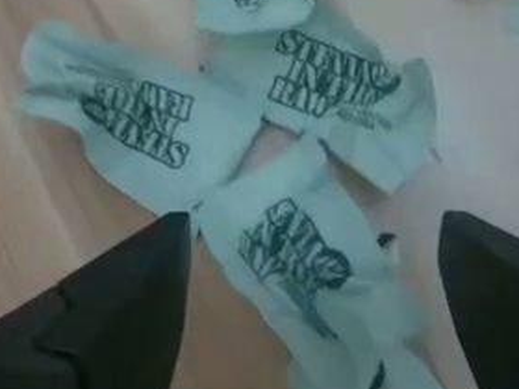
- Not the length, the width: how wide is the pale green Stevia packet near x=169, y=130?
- Something like 0.032m.
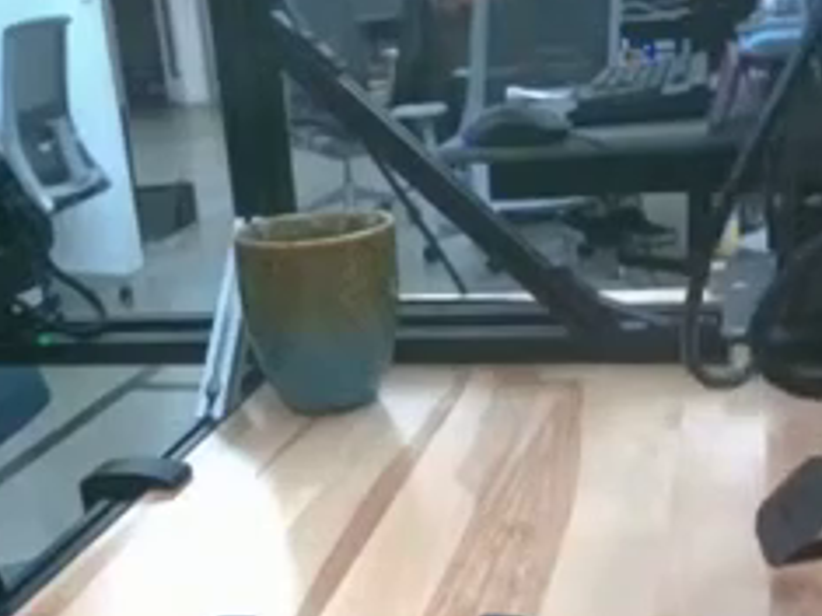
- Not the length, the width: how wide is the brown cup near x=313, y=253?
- Something like 0.090m.
